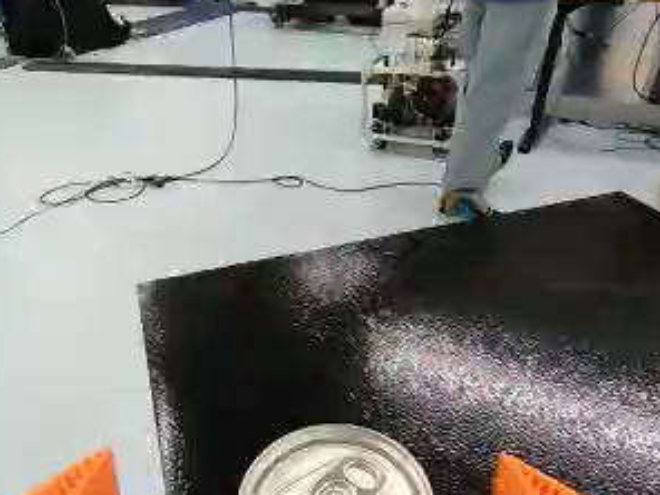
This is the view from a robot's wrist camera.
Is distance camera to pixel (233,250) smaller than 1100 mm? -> no
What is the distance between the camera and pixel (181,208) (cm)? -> 245.5 cm
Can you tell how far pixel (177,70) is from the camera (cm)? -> 464.8 cm
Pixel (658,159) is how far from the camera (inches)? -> 116.4 in
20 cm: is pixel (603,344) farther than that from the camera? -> yes
